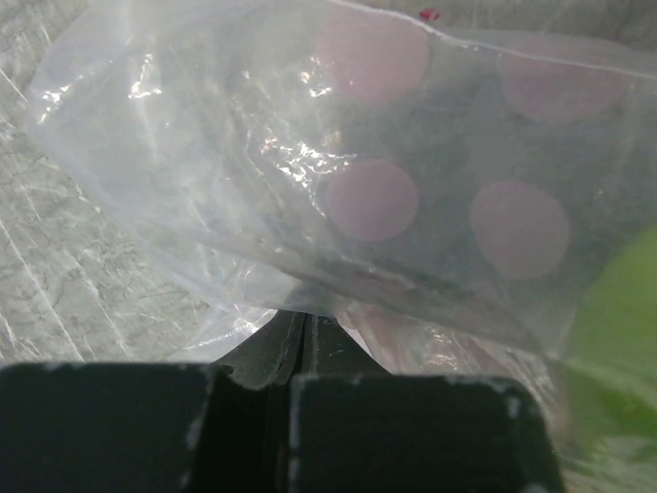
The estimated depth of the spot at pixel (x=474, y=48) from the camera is 9.1 cm.
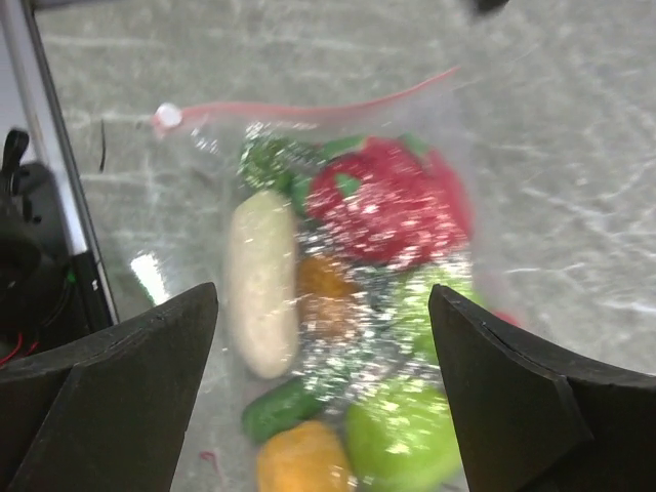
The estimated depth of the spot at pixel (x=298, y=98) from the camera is 37.6 cm.
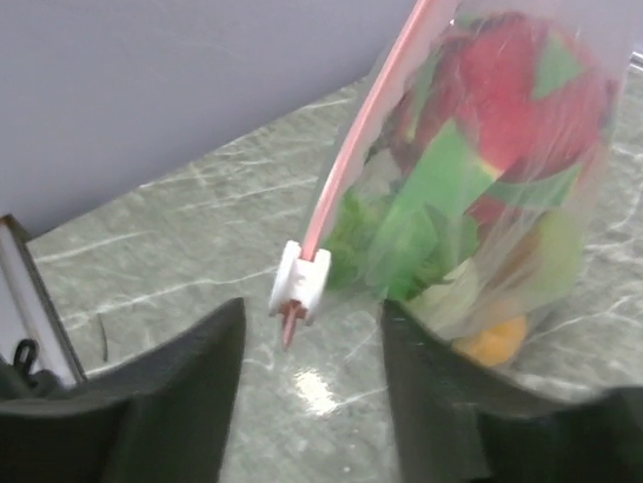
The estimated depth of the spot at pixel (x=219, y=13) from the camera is 48.1 cm.
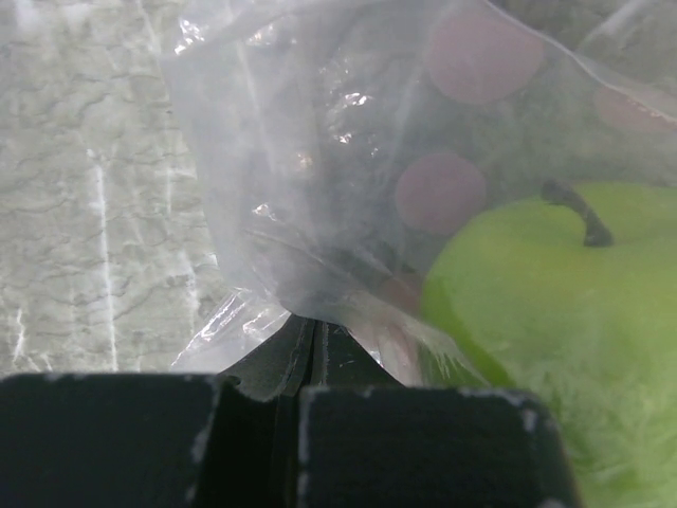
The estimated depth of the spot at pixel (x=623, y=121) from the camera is 10.5 cm.
